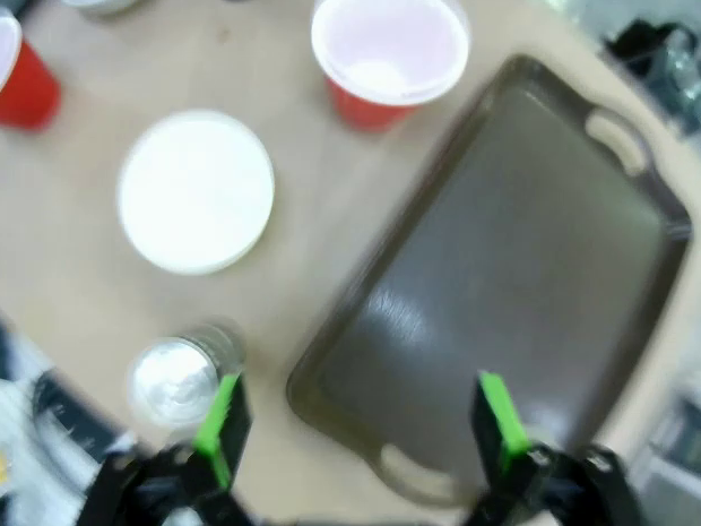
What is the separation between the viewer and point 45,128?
12.05 inches

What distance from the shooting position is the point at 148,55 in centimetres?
31.5

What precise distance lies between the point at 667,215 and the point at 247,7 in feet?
1.575

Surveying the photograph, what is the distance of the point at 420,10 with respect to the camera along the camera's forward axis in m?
0.234

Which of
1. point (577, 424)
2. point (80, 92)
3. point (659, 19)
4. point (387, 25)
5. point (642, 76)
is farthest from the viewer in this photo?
point (659, 19)

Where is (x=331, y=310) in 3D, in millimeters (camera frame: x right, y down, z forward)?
(-15, 38, 328)

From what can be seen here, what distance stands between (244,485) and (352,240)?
0.783 feet

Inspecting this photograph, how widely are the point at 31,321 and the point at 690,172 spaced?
2.386 ft

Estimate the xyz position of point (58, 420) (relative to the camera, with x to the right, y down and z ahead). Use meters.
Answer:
(-0.401, 0.213, 0.431)

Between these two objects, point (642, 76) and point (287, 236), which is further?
point (642, 76)

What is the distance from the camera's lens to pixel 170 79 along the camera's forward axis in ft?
1.040

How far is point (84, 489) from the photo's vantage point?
44.5 cm

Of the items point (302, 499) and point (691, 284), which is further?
point (691, 284)

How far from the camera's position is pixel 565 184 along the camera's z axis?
0.342 metres

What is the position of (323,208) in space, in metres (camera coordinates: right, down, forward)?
(-0.021, -0.044, 0.327)

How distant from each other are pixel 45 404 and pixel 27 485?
7.73 inches

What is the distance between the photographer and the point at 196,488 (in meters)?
0.080

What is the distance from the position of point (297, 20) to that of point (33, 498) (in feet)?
2.534

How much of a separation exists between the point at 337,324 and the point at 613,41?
1.759 meters

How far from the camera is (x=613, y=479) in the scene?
7.4cm

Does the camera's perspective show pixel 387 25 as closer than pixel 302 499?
Yes

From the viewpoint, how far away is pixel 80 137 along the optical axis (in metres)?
0.309

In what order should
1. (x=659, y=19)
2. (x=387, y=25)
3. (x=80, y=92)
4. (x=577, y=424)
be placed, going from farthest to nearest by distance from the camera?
(x=659, y=19) > (x=577, y=424) > (x=80, y=92) > (x=387, y=25)
